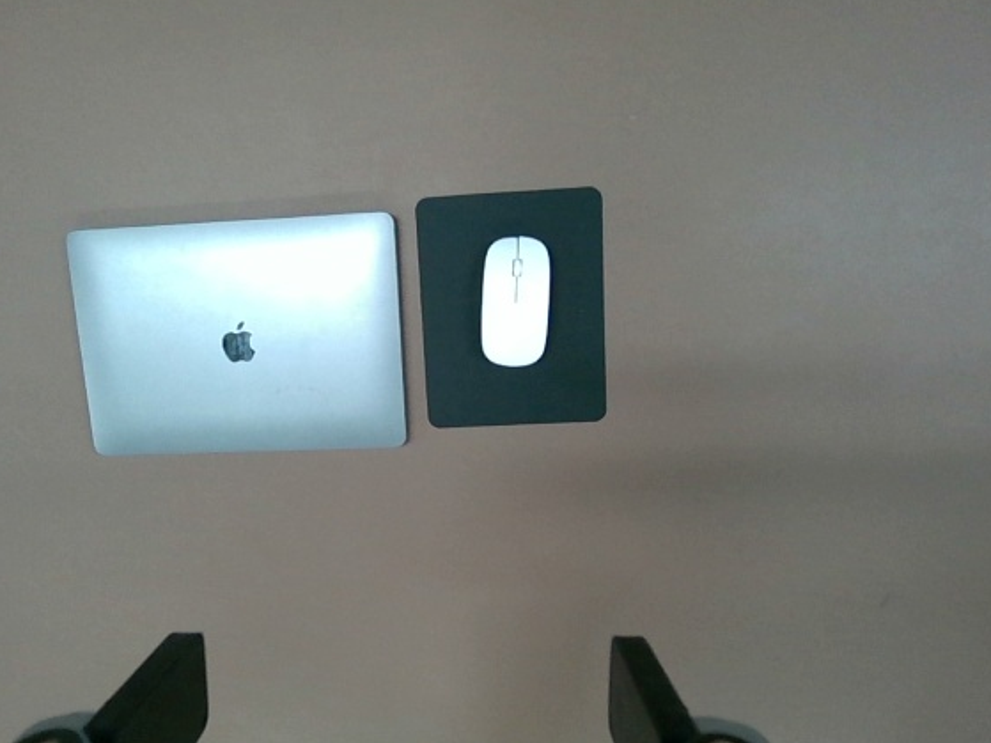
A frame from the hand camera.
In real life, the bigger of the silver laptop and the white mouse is the silver laptop.
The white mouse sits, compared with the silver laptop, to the right in the photo.
